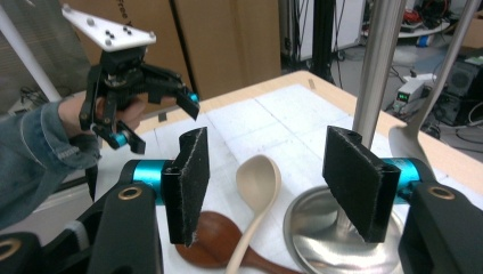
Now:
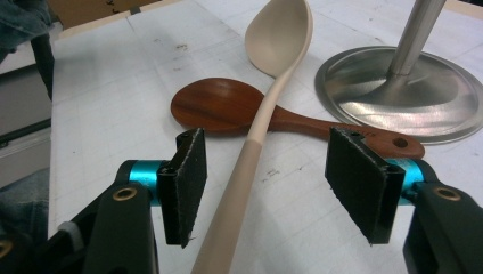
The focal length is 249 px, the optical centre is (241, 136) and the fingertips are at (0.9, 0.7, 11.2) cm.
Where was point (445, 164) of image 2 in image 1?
out of view
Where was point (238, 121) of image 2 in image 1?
[220, 258]
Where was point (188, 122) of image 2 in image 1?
[185, 253]
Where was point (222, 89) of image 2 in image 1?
[214, 222]
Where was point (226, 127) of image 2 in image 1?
[211, 263]
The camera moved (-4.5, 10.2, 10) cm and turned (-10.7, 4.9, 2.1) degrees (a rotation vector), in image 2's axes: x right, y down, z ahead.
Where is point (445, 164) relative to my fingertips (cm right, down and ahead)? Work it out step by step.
Match in image 1: out of view, so can't triangulate
Estimated depth ≈ 17.8 cm
Right of the camera ≈ 14.8 cm
Down from the camera ≈ 2.1 cm
From the fingertips = (right, down, depth) - fingertips = (14.8, 2.1, 17.8) - (0.9, 0.7, 11.2) = (13.9, 1.4, 6.6) cm
If I closed now, would that point be between the fingertips? no
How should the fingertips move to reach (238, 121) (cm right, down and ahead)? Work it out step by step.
Match in image 1: (220, 258)
Lens distortion: small
Without the rotation = (220, 258) rotated by (10.7, -4.9, -2.1) degrees = (204, 206)
Parallax in y = 206 - 121 = 85 px
Pixels from centre = 206 - 136 = 70 px
Depth = (focal length · move down - pixels from centre · move ahead) / parallax = (249 · 10.2 - 70 · 10) / 85 = (2539.8 - 700) / 85 = 1839.8 / 85 = 21.6 cm
Right of the camera = (x - centre x) · depth / focal length = (238 - 241) · 21.6 / 249 = -0.3 cm
Down from the camera = (y - centre y) · depth / focal length = (121 - 136) · 21.6 / 249 = -1.3 cm
From the fingertips = (right, down, depth) - fingertips = (-0.3, -1.3, 21.6) - (0.9, 0.7, 11.2) = (-1.2, -2.0, 10.4) cm
If I closed now, would that point be between the fingertips? no
